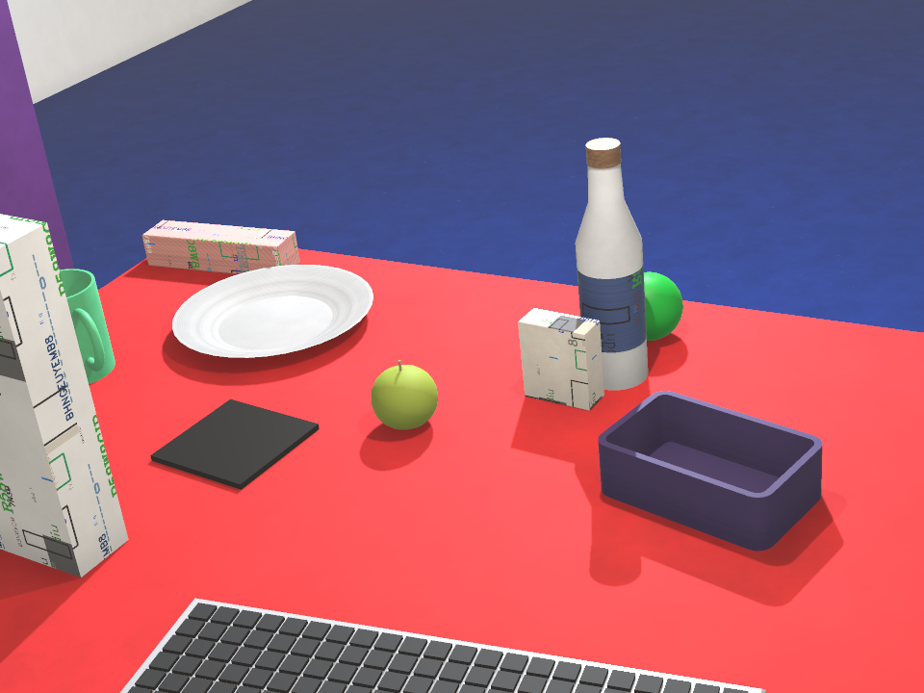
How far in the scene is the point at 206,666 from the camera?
1.031 meters

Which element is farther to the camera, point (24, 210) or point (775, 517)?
point (24, 210)

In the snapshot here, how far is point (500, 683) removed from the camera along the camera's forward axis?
98.5 cm

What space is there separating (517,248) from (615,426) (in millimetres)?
1981

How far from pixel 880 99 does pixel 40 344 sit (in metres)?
3.060

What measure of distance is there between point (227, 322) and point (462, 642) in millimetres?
614

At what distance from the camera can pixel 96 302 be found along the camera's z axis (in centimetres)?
144.7

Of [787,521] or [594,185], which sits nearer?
[787,521]

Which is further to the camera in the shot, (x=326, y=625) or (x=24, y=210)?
(x=24, y=210)

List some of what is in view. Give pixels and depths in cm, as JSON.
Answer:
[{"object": "box", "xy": [561, 358], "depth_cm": 130.6}, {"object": "tile", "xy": [235, 443], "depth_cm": 131.9}]

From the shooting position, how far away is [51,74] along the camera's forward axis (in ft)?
14.724

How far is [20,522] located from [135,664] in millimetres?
186

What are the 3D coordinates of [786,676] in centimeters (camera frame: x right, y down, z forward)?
(22.1, 22.4, 98.8)

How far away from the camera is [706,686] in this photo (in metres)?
0.962

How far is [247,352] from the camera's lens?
1.461 metres

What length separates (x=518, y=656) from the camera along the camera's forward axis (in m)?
1.007

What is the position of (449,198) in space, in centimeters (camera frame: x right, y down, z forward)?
(-3.1, -35.1, 344.5)

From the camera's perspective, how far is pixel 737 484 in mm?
1187
